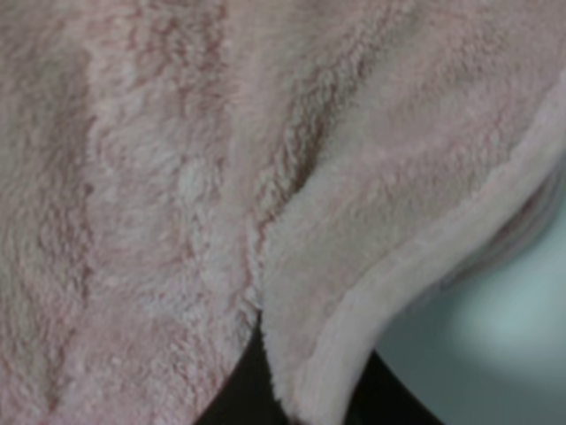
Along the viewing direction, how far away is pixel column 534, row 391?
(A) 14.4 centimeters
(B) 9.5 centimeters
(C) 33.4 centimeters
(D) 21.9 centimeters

A

